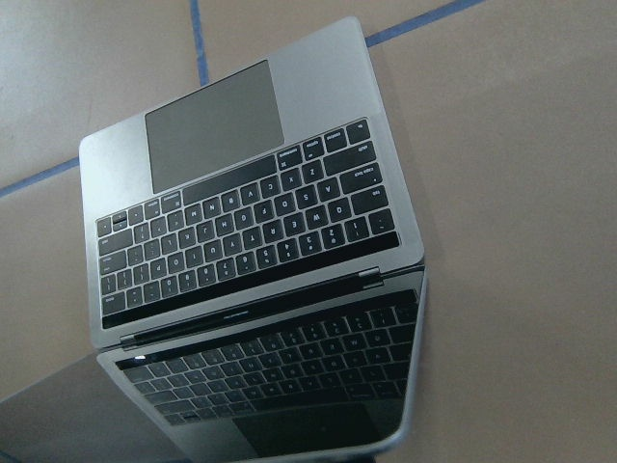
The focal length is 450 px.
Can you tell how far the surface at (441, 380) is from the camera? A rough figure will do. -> 12 inches
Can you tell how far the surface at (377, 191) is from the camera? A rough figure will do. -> 13 inches
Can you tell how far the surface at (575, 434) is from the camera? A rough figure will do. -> 10 inches
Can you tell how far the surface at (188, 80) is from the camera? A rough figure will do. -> 17 inches
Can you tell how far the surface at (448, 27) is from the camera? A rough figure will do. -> 14 inches
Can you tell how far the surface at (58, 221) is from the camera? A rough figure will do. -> 18 inches
